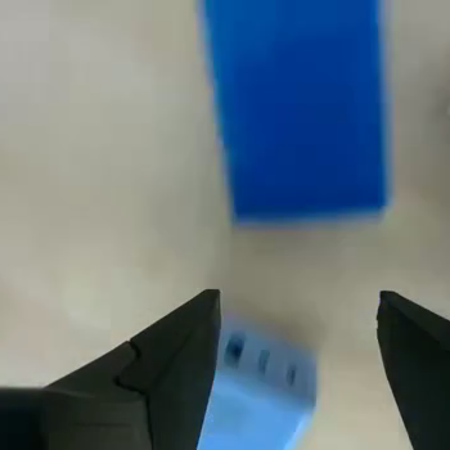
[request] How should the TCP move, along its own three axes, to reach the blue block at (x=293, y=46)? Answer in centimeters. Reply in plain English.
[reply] To bring the fingertips to the blue block at (x=293, y=46), the gripper must move 0.3 cm to the left, 6.2 cm up and 0.6 cm back.
